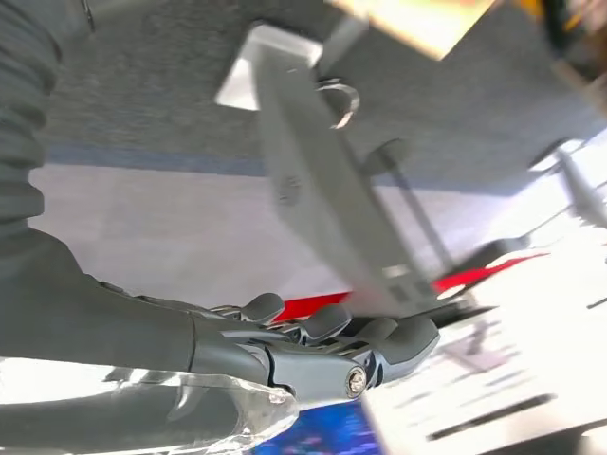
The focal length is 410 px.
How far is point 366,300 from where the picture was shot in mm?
953

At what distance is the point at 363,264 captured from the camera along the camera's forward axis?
945 millimetres

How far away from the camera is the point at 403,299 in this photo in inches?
36.21

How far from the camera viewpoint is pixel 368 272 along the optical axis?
0.933 meters
